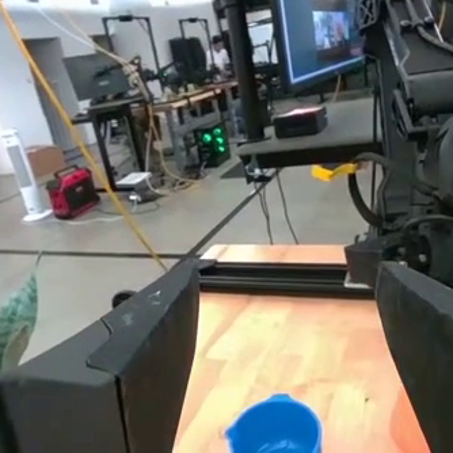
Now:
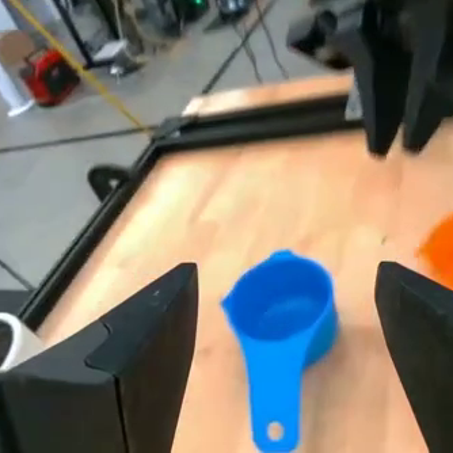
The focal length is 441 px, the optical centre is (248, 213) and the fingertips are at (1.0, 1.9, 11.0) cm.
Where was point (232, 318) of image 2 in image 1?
[234, 448]
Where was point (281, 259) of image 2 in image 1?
[280, 401]
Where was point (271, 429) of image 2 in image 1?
out of view
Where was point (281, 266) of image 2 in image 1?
[279, 408]
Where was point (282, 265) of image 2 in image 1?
[280, 407]
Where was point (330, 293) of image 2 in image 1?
[318, 439]
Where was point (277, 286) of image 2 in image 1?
[274, 427]
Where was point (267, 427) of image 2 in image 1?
out of view
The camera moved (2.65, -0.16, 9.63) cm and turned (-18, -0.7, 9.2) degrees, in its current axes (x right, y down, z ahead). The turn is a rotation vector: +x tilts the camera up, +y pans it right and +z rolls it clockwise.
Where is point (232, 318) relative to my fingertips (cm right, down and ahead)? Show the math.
Match in image 1: (234, 448)
Lens distortion: small
With the camera's turn undone = (234, 448) rotated by (18, 0.7, -9.2) degrees = (264, 291)
Parallax in x = 264 - 232 = 32 px
Pixels from centre = 264 - 248 = 16 px
Depth = (focal length * move right - pixels from centre * move ahead) / parallax = (441 * 2.65 - 16 * 9.63) / 32 = (1168.65 - 154.08) / 32 = 1014.57 / 32 = 31.7 cm
Right of the camera = (x - centre x) * depth / focal length = (232 - 248) * 31.7 / 441 = -1.2 cm
Down from the camera = (y - centre y) * depth / focal length = (318 - 213) * 31.7 / 441 = 7.5 cm
Offset = (right, down, depth) - fingertips = (-1.2, 7.5, 31.7) - (1.0, 1.9, 11.0) = (-2.2, 5.6, 20.7) cm
Is that point where the fingertips would close? no
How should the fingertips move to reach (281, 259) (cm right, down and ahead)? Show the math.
Match in image 1: (280, 401)
Lens distortion: small
With the camera's turn undone = (280, 401) rotated by (18, 0.7, -9.2) degrees = (300, 246)
Parallax in x = 300 - 281 = 19 px
Pixels from centre = 300 - 248 = 52 px
Depth = (focal length * move right - pixels from centre * move ahead) / parallax = (441 * 2.65 - 52 * 9.63) / 19 = (1168.65 - 500.76) / 19 = 667.89 / 19 = 35.2 cm
Right of the camera = (x - centre x) * depth / focal length = (281 - 248) * 35.2 / 441 = 2.6 cm
Down from the camera = (y - centre y) * depth / focal length = (259 - 213) * 35.2 / 441 = 3.7 cm
Offset = (right, down, depth) - fingertips = (2.6, 3.7, 35.2) - (1.0, 1.9, 11.0) = (1.6, 1.8, 24.2) cm
Is that point where the fingertips would close? no
